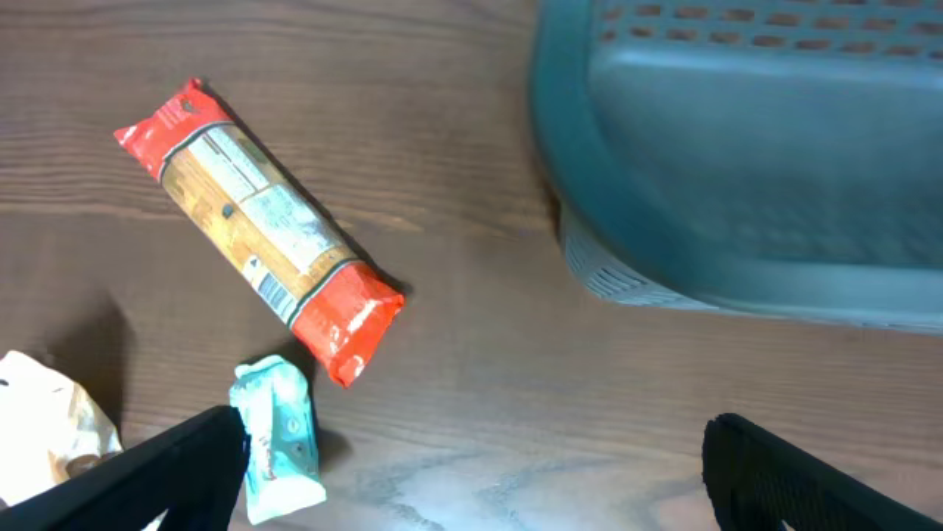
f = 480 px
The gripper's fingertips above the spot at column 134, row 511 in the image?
Yes.
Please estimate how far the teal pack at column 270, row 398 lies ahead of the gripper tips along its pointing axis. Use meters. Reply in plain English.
The forward distance from the fingertips along the approach axis to the teal pack at column 270, row 398 is 0.205 meters.
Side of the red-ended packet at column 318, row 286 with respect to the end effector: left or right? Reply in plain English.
For alignment with the red-ended packet at column 318, row 286, the direction of travel is left.
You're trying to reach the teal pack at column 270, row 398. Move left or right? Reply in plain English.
The side of the gripper that the teal pack at column 270, row 398 is on is the left.
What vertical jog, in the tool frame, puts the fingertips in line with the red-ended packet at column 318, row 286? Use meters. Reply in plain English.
The gripper's vertical error to the red-ended packet at column 318, row 286, expressed in its own frame, is 0.108 meters down.
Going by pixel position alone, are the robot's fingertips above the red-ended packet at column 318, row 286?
No.
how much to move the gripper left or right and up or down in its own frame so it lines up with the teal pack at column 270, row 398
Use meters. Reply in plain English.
To center the teal pack at column 270, row 398 on the tool axis, the gripper moves 0.152 meters left and 0.174 meters down.
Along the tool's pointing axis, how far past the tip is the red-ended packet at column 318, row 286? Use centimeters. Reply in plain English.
The red-ended packet at column 318, row 286 lies ahead of the gripper tips, along the gripper axis, by 26.0 centimeters.
